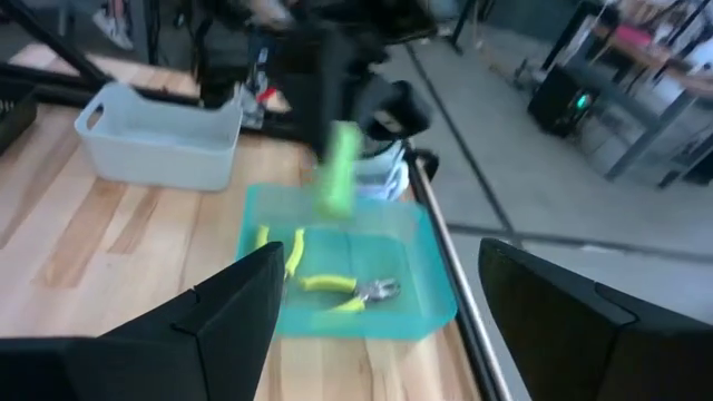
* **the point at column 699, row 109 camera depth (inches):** 104
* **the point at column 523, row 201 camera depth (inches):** 92
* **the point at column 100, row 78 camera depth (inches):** 22
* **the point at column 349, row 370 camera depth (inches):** 16
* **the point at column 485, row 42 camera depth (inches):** 184
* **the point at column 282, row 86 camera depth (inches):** 9
